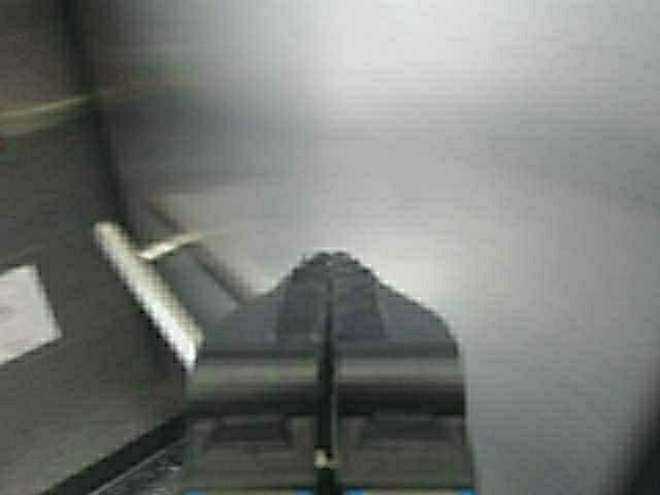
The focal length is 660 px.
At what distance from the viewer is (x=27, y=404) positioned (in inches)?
38.32

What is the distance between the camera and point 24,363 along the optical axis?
0.92 meters

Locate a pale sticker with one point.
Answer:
[23,311]
